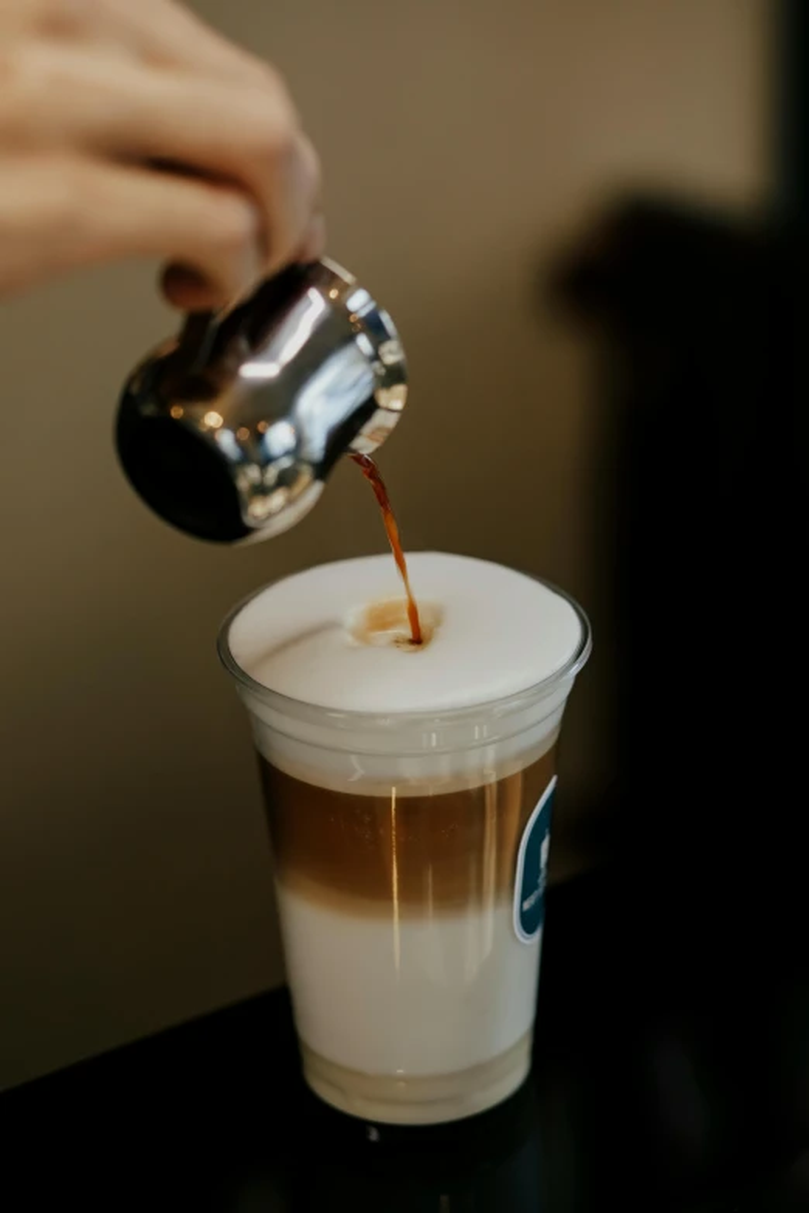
| point (3, 708) depth from viewpoint | 56.7 centimetres. |
| more remote of the pouring coffee stream and the stainless steel pitcher | The pouring coffee stream. |
| lens-to-cup rim distance | 48.9 centimetres. |
| the coffee drink camera distance | 51.3 centimetres. |
